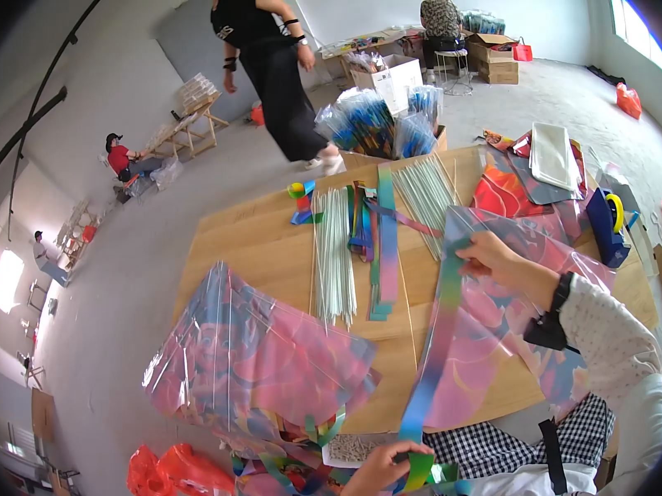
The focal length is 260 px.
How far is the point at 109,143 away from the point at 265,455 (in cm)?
292.9

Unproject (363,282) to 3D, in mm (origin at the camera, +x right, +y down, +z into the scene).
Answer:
(77, 81, 595)

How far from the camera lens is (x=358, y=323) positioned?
54.4 cm

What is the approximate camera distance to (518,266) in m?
0.29

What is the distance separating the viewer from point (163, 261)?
1.78 meters

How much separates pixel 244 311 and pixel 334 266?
0.873ft

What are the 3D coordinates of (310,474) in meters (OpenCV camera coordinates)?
(-0.057, 0.647, 0.510)

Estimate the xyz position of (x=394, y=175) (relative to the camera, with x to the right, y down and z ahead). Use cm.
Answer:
(19.8, -22.7, 75.8)

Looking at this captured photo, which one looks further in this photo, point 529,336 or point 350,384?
point 350,384

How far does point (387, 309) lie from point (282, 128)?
115.1 centimetres

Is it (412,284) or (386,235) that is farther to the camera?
(386,235)

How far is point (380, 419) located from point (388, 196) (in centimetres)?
57.5

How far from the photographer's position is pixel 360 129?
0.99 m

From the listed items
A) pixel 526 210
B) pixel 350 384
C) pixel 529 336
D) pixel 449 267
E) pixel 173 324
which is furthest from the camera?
pixel 173 324

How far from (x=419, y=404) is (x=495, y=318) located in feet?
0.79

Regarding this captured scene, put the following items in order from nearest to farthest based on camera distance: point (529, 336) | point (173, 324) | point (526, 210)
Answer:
point (529, 336)
point (526, 210)
point (173, 324)

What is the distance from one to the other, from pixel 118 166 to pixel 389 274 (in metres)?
2.92

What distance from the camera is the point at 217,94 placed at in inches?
96.34

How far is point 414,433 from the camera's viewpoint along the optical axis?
0.31 meters

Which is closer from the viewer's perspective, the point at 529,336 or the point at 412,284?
the point at 529,336

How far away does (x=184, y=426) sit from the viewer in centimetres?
95.1

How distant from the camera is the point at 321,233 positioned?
0.72m

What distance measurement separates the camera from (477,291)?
0.49m
